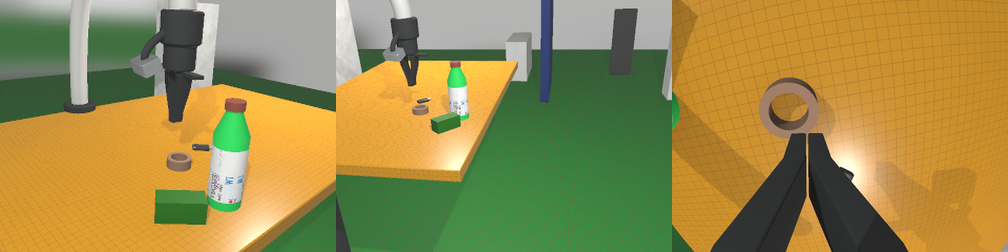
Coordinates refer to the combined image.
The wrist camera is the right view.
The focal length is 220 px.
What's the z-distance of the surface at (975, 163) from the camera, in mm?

The depth is 258 mm.

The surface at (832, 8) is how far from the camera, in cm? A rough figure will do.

Depth: 16 cm.

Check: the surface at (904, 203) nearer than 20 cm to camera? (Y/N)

N

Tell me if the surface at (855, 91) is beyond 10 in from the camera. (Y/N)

N

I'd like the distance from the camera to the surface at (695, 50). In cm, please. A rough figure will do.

Looks like 15 cm.

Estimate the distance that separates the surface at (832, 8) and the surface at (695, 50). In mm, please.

About 122 mm apart.

